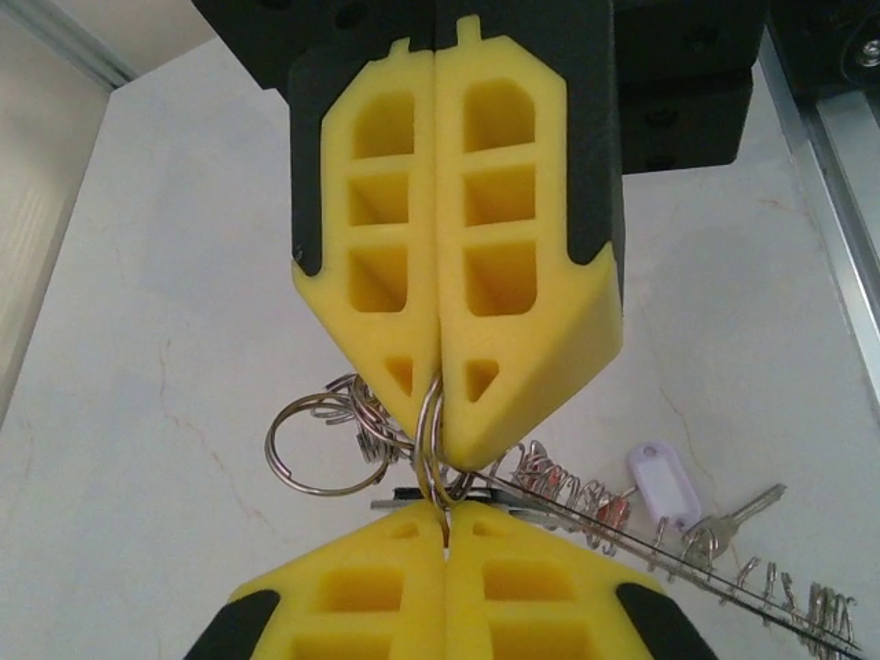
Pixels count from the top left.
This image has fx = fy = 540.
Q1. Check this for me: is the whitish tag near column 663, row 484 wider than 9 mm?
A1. Yes

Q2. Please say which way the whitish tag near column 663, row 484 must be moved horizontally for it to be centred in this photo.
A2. left

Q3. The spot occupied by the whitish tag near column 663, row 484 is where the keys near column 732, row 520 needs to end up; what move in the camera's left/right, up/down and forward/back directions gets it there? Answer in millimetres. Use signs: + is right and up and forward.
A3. [-24, 11, 18]

